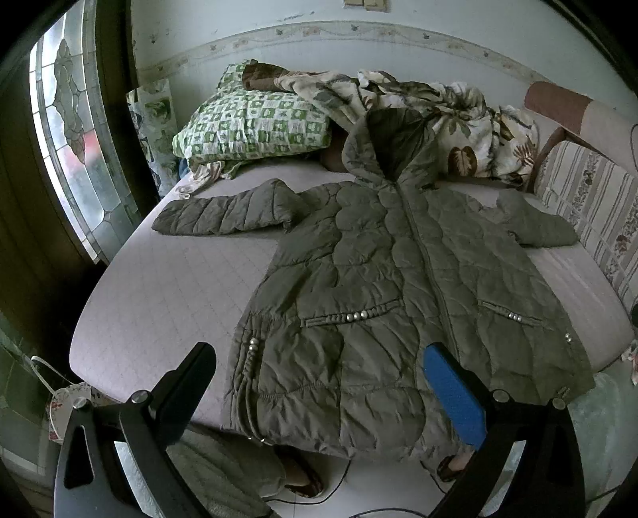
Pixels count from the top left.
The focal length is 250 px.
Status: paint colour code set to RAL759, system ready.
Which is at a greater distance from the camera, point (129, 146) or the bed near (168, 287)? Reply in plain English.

Seen from the camera, of point (129, 146) and the bed near (168, 287) the further one is point (129, 146).

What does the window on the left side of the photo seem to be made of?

It seems to be made of panes of patterned or textured glass joined by thin dark strips.

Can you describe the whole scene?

A long padded coat with a hood lies open-armed on a pale mattress, in front of a green and white patterned pillow and a bunched-up leaf-print blanket. A decorative glass window is on the left, striped cushions are on the right, and a patterned border runs along the pale wall. Two black gripper fingers reach in from the bottom, one with a blue pad, and part of a person's leg and sandalled foot can be seen below the bed.

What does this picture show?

A quilted grey-green hooded coat is spread out on a bed, with a pillow and a crumpled blanket behind it and black gripper fingers in the foreground.

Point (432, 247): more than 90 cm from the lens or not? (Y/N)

N

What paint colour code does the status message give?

RAL759

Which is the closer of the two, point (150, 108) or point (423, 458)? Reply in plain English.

For point (150, 108) versus point (423, 458), closer to the camera is point (423, 458).

